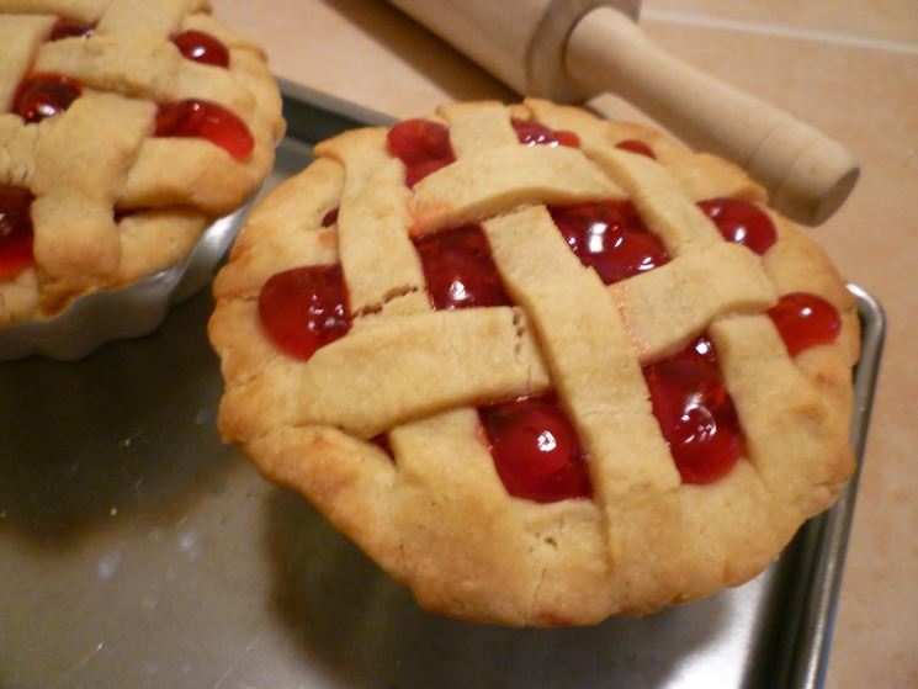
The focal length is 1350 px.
I want the one farther from the camera, the spot at column 649, row 192 or the rolling pin handle near column 714, row 116. rolling pin handle near column 714, row 116
If I drew a straight line from the cherry tart near column 540, row 361 to the rolling pin handle near column 714, row 116, how long would it be? Use centimeters. 12.4
Tell me how far it is between the spot at column 649, row 192 and the spot at column 180, row 423. Use centimeters. 12.7
What is the distance between the camera and the cherry tart near column 540, row 361? Use centimeters. 26.3
Less than 20 centimeters from the camera: is that where the spot at column 180, row 423 is? Answer yes or no. no
